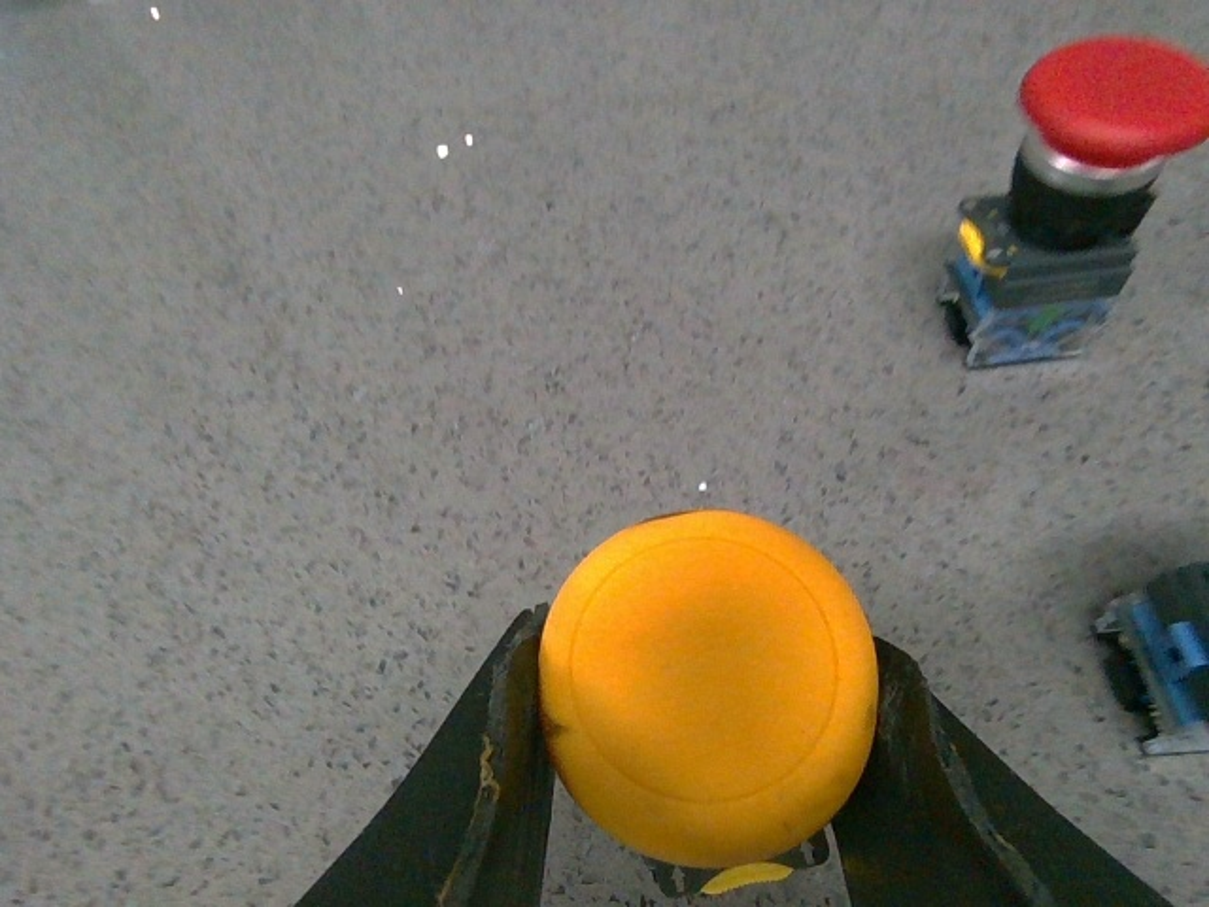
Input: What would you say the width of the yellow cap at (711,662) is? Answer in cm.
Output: roughly 3.5 centimetres
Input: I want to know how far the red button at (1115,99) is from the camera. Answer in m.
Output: roughly 0.155 metres
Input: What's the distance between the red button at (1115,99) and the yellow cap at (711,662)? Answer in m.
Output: roughly 0.154 metres
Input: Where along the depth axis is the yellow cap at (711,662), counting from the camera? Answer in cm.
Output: roughly 8.1 centimetres
